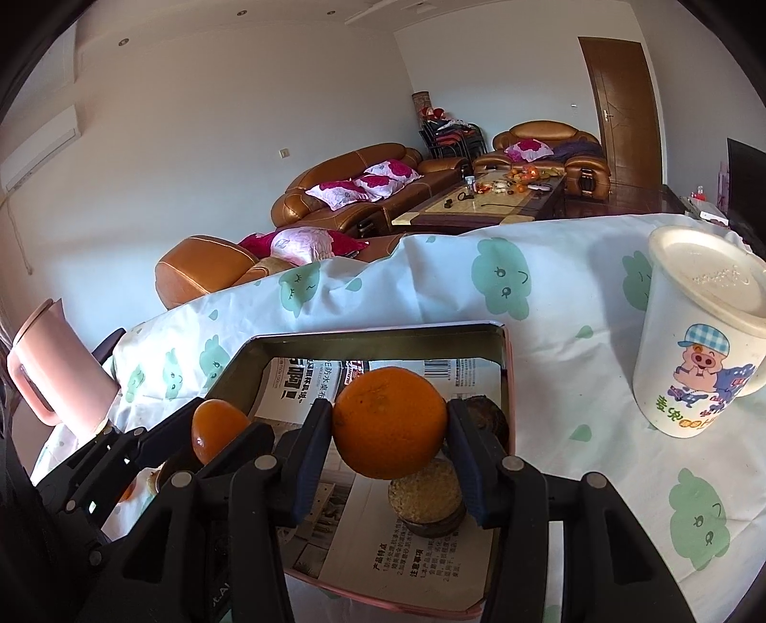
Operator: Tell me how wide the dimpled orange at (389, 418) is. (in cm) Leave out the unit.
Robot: 4.3
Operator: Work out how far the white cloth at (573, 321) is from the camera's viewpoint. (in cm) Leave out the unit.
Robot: 18.2
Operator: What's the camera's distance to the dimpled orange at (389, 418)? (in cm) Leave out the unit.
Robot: 10.0
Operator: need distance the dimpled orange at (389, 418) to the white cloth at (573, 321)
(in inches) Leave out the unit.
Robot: 6.4
